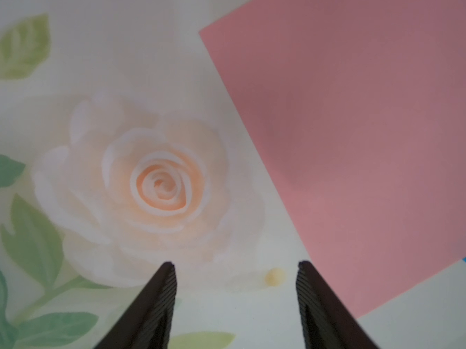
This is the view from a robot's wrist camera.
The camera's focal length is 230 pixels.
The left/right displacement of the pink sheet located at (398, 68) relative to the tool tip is 7.8 cm right.
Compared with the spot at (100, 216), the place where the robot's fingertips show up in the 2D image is lower.
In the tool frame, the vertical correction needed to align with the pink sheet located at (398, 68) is 6.7 cm up.
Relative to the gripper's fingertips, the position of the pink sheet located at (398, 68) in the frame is higher.
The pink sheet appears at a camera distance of 11.5 cm.
